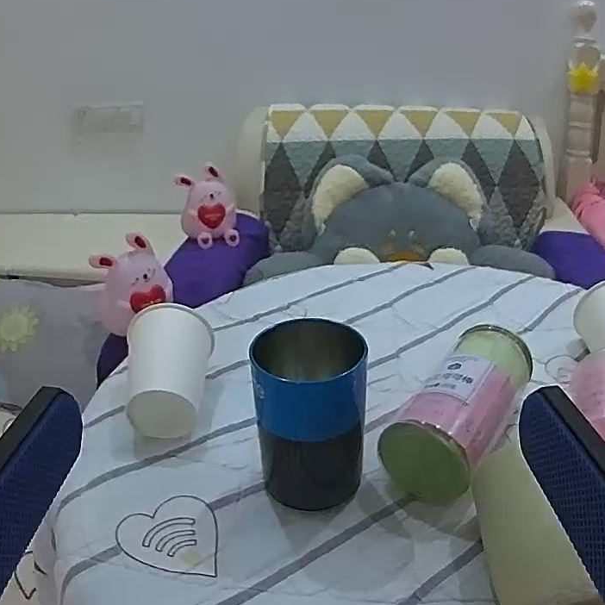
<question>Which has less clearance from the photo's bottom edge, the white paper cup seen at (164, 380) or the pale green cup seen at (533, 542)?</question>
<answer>the pale green cup</answer>
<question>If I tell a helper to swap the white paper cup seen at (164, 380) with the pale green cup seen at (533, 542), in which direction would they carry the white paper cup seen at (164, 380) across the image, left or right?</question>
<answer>right</answer>
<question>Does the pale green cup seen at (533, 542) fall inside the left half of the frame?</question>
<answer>no</answer>
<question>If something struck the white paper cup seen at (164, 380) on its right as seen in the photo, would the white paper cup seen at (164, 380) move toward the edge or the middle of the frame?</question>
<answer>the edge</answer>
